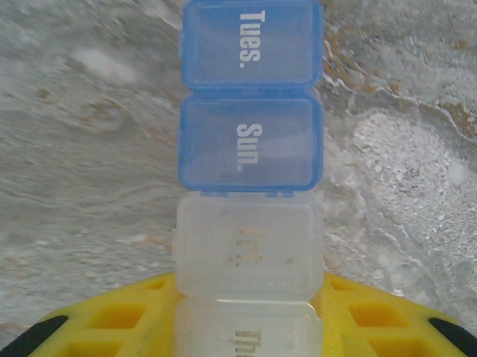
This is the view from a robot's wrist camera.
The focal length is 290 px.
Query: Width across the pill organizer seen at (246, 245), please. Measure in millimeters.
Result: Around 27 mm, I'd say.
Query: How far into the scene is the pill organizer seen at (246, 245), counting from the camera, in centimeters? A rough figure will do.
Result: The depth is 8 cm.
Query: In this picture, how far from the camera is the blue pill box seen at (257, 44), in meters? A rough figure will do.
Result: Depth: 0.08 m.
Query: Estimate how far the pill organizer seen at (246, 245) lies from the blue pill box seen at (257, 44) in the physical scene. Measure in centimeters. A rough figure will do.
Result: It comes to 5 cm.
